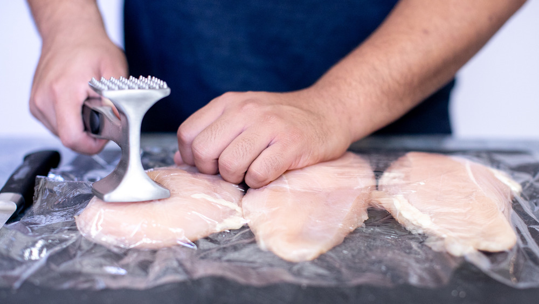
What's the camera depth reading for the metal mallet head @ (124,135)? Measure in centimeters. Tell me briefly. Answer: Roughly 45.1 cm.
Checking: how far is the raw chicken breast @ (166,214) from my camera right now? Measure in centimeters. Tell me briefly. Answer: 44.9 cm or so.
How far from the camera would you say the point at (379,204) is? Measure in centimeters. Tell me briefly. Answer: Somewhere near 49.2 cm.
distance camera the point at (184,214)
Measure in centimeters. Tell me briefly. Answer: Somewhere near 45.3 cm.
